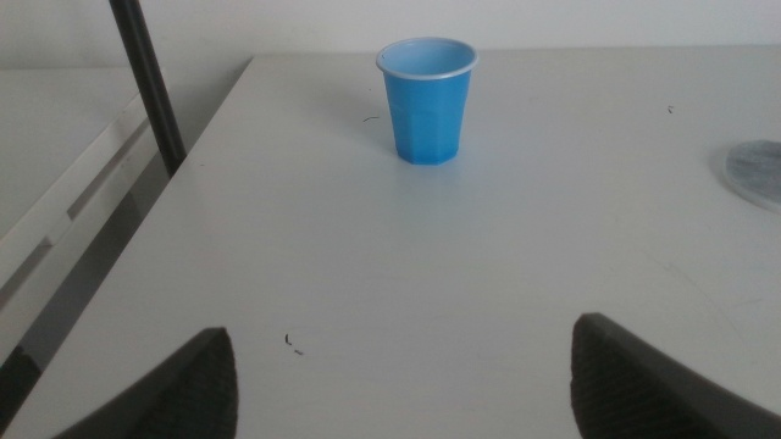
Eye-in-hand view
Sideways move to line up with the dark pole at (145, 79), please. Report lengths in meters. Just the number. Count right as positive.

-0.182

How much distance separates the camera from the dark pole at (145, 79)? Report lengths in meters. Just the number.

0.405

